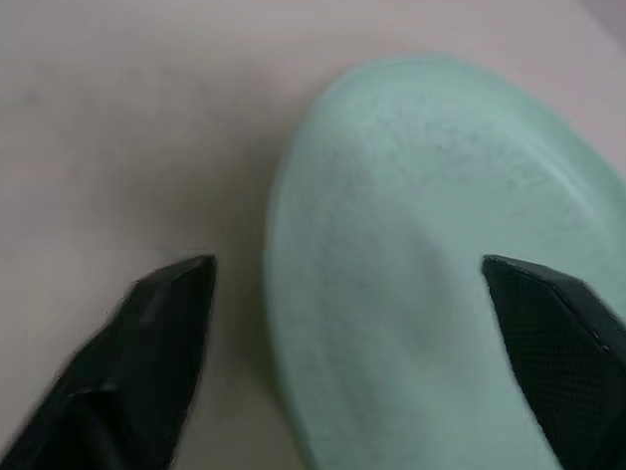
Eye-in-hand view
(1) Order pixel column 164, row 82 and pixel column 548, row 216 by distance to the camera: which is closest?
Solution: pixel column 164, row 82
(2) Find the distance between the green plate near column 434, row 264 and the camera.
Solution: 13.7 cm
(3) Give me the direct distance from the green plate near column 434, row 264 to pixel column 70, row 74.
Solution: 12.7 cm
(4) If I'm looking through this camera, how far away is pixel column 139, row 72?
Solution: 12.1 cm
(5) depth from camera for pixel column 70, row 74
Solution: 11.1 cm
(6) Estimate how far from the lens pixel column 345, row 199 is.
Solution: 12.8 cm
